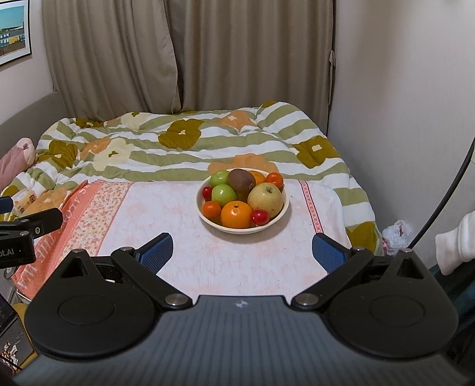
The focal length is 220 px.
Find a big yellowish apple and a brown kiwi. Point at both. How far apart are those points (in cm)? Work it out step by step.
Big yellowish apple: at (265, 200), depth ≈ 41.5 cm
Brown kiwi: at (241, 180), depth ≈ 44.4 cm
Offset in the image plane ≈ 6.0 cm
Depth offset = 44.4 − 41.5 = 2.9 cm
Total distance = √(offset in the image plane² + depth offset²) = √(6.0² + 2.9²) = 6.7 cm
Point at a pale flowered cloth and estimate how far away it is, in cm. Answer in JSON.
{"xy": [208, 261], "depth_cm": 37.6}
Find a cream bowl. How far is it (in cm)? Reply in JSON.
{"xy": [242, 229], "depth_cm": 39.0}
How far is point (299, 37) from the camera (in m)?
1.17
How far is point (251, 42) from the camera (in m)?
1.21
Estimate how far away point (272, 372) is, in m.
0.03
